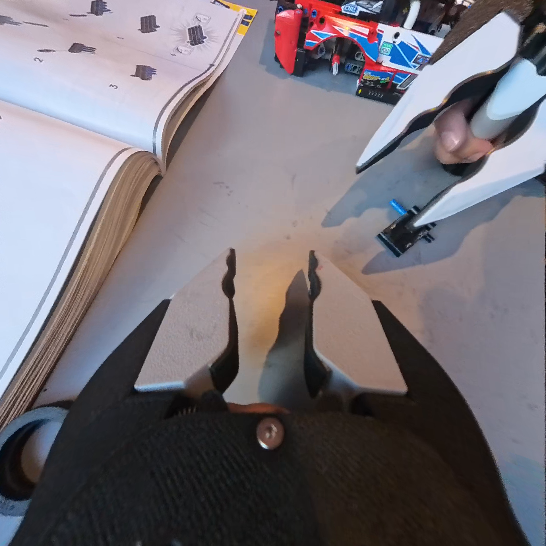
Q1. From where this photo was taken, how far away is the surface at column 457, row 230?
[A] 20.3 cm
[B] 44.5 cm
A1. A

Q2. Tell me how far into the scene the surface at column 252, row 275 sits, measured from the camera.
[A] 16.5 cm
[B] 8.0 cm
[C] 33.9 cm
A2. A

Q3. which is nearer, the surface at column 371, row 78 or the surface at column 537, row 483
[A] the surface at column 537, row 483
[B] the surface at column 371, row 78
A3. A

